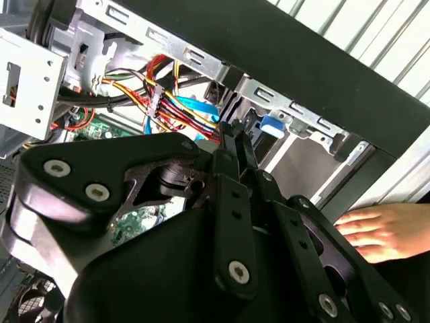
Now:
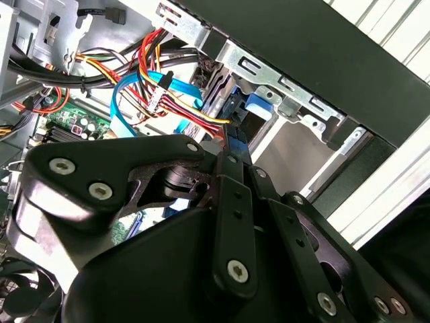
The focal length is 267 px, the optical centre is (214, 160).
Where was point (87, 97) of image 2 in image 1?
[110, 111]
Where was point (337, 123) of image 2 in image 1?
[343, 139]
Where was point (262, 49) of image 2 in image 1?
[274, 81]
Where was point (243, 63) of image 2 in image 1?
[258, 93]
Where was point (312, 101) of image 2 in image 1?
[319, 121]
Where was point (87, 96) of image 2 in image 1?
[110, 111]
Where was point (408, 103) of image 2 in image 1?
[405, 120]
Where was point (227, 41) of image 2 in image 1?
[244, 75]
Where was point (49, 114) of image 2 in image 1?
[76, 129]
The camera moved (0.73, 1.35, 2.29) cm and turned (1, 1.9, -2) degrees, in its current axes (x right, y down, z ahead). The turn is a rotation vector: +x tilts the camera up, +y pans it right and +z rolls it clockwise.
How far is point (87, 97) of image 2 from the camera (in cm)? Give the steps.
In image 1: (110, 111)
Lens distortion: small
Corrected for the turn = (110, 111) rotated by (-1, -1.9, 2) degrees = (102, 111)
Parallax in x = 102 - 87 = 15 px
Pixels from centre = 102 - 214 = -112 px
Depth = (focal length * move right - pixels from centre * move ahead) / parallax = (267 * 0.73 - (-112) * 2.29) / 15 = (194.91 - (-256.48)) / 15 = 451.39 / 15 = 30.1 cm
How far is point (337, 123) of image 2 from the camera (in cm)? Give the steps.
In image 1: (343, 139)
Lens distortion: small
Corrected for the turn = (343, 139) rotated by (-1, -1.9, 2) degrees = (333, 148)
Parallax in y = 148 - 123 = 25 px
Pixels from centre = 148 - 160 = -12 px
Depth = (focal length * move down - pixels from centre * move ahead) / parallax = (267 * 1.35 - (-12) * 2.29) / 25 = (360.45 - (-27.48)) / 25 = 387.93 / 25 = 15.5 cm
